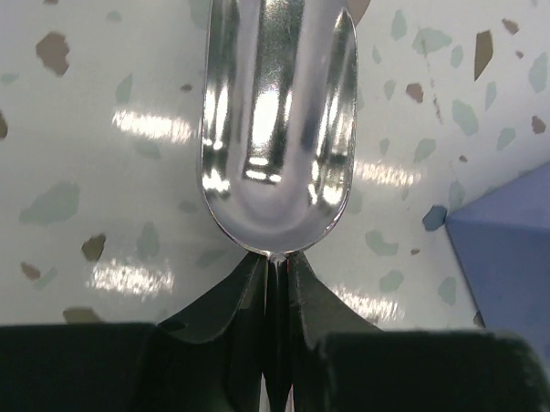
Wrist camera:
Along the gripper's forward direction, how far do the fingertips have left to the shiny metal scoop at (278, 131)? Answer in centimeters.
1.9
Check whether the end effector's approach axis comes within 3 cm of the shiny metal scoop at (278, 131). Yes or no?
No.
